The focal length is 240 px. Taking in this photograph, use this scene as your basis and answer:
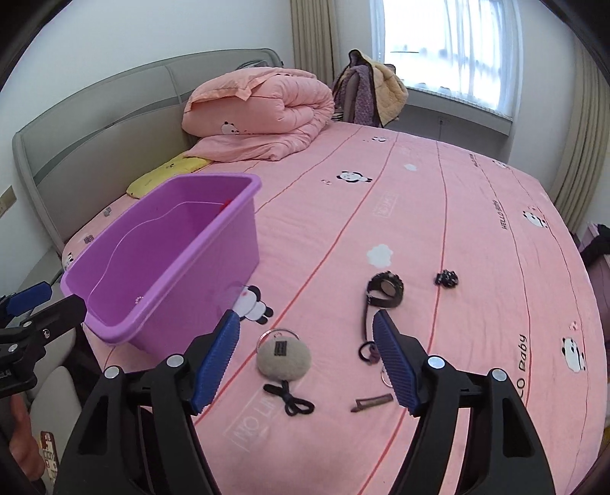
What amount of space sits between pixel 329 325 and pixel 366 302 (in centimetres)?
7.6

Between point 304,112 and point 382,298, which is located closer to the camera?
point 382,298

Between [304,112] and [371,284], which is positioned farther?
[304,112]

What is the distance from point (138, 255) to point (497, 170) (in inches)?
61.09

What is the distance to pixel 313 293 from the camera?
16.97 inches

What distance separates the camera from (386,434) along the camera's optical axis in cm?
24.0

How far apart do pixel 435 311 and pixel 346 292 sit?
0.178 meters

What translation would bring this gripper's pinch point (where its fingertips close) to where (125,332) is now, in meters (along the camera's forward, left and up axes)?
(0.043, 0.181, -0.036)

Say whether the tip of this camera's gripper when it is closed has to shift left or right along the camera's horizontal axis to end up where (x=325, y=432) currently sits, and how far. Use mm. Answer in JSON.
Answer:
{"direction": "right", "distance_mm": 23}

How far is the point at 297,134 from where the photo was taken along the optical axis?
3.321 ft

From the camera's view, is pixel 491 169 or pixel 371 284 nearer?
pixel 371 284

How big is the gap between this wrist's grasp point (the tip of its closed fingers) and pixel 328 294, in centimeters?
30.2

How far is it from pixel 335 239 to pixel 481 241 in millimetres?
411

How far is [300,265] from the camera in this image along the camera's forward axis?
48.6 centimetres

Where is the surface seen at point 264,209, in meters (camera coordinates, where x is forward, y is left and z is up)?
(0.656, 0.123, 0.144)

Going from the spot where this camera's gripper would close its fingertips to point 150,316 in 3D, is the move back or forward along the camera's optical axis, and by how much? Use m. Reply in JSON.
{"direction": "forward", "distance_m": 0.081}

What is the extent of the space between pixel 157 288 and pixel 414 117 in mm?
2955

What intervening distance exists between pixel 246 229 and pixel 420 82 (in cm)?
285.0

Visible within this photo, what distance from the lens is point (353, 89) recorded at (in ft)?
4.151

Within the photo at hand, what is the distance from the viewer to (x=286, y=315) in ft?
1.307

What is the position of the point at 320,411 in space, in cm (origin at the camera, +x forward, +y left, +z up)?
(27.7, -1.9, -21.1)

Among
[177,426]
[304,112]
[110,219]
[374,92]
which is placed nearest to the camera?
[177,426]

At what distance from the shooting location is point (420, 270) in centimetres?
45.8

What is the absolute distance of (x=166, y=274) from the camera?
0.739 feet

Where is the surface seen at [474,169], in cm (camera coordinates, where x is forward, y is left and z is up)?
(88.2, -83.6, 45.2)

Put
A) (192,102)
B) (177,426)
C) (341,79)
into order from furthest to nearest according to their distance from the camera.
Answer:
(341,79)
(192,102)
(177,426)

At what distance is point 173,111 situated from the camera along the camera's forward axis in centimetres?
91.0
